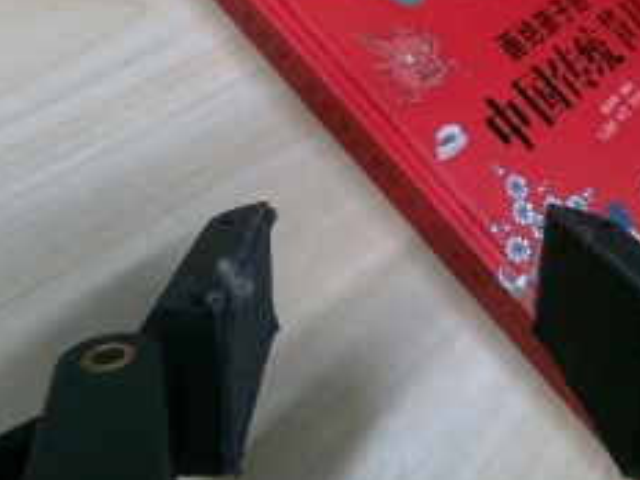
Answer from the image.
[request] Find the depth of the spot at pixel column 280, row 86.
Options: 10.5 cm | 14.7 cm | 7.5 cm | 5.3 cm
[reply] 14.7 cm
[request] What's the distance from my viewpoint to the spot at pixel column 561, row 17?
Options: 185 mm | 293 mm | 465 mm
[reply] 185 mm
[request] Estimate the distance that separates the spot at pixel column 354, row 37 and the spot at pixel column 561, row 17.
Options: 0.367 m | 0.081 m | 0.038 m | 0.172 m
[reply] 0.081 m
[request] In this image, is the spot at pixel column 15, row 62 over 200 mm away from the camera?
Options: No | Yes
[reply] No
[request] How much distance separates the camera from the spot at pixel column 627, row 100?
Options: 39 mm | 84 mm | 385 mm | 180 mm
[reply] 180 mm
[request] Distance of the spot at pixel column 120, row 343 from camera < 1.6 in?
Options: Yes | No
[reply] No
